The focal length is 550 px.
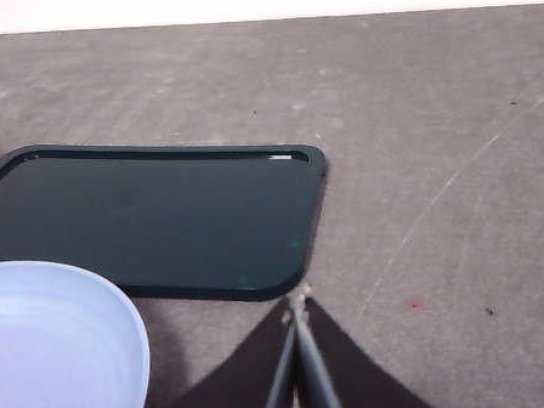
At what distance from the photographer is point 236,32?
70.3 cm

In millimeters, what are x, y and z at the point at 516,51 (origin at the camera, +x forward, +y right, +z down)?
(548, 248, -155)

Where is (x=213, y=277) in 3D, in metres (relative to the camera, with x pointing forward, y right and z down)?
(0.315, -0.034, 0.042)

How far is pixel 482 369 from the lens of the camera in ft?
0.82

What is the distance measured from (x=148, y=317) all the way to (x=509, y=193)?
9.43 inches

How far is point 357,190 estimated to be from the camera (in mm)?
380

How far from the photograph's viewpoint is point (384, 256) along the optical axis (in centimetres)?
32.1

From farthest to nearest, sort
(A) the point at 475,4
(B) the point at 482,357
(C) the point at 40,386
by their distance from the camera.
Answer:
1. (A) the point at 475,4
2. (C) the point at 40,386
3. (B) the point at 482,357

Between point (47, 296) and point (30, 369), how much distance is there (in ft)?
0.13

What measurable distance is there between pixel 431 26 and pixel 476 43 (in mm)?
78

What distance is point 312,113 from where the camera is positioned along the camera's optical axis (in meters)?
0.49

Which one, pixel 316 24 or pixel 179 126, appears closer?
pixel 179 126

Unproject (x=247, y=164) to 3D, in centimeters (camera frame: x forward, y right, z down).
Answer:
(41.7, -1.9, -3.0)

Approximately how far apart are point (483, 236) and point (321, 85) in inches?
10.38

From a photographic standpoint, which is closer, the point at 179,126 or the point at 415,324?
the point at 415,324

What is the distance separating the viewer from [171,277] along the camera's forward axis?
31.9cm

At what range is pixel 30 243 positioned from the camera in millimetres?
365

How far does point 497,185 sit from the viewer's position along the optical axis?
364mm

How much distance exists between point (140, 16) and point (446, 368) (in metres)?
0.67

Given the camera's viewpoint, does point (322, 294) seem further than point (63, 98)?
No

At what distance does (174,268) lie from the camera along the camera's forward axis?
1.069 ft

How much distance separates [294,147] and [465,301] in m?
0.19

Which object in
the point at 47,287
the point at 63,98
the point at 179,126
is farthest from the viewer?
the point at 63,98
